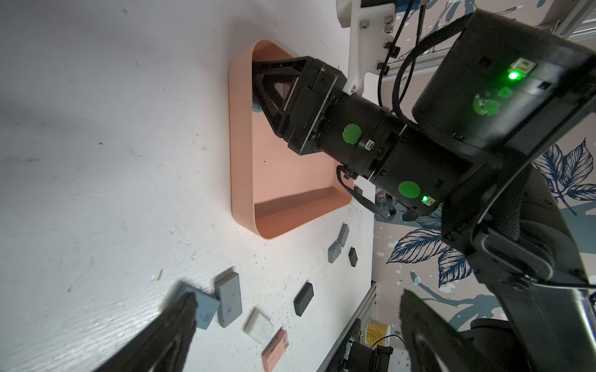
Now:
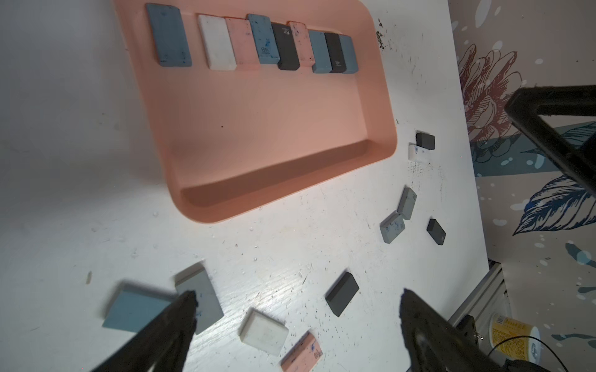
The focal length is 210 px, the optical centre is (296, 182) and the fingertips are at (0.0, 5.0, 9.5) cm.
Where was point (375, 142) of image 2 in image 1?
[337, 190]
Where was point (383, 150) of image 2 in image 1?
[343, 198]
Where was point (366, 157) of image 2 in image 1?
[331, 200]
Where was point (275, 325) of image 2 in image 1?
[268, 321]
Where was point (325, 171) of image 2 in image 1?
[312, 207]
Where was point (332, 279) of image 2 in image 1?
[299, 288]
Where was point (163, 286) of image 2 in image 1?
[207, 286]
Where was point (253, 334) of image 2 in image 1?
[255, 328]
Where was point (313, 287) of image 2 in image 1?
[289, 292]
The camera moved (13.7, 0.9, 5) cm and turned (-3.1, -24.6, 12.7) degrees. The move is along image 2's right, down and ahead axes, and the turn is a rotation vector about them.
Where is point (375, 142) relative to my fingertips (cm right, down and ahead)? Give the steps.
Same point in image 1: (337, 190)
Lens distortion: small
With the camera's turn undone = (337, 190) rotated by (3.1, 24.6, -12.7) degrees = (445, 156)
Disparity in x = 445 - 375 = 70 px
Pixels from centre = 445 - 296 = 149 px
Depth = (focal length * move right - pixels from centre * move ahead) / disparity = (210 * 13.7 - 149 * 5) / 70 = (2877 - 745) / 70 = 2132 / 70 = 30.5 cm
Right of the camera ~ 11.5 cm
Down from the camera ~ -5.4 cm
From the fingertips = (right, down, depth) - fingertips = (11.5, -5.4, 30.5) - (0.0, 5.0, 9.5) = (11.5, -10.4, 21.0) cm
Between the fingers? no
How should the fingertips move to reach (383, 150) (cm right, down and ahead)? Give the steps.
Same point in image 1: (343, 198)
Lens distortion: small
With the camera's turn undone = (343, 198) rotated by (3.1, 24.6, -12.7) degrees = (456, 164)
Disparity in x = 456 - 383 = 73 px
Pixels from centre = 456 - 296 = 160 px
Depth = (focal length * move right - pixels from centre * move ahead) / disparity = (210 * 13.7 - 160 * 5) / 73 = (2877 - 800) / 73 = 2077 / 73 = 28.5 cm
Right of the camera ~ 11.8 cm
Down from the camera ~ -4.1 cm
From the fingertips = (right, down, depth) - fingertips = (11.8, -4.1, 28.5) - (0.0, 5.0, 9.5) = (11.8, -9.1, 19.0) cm
Between the fingers? no
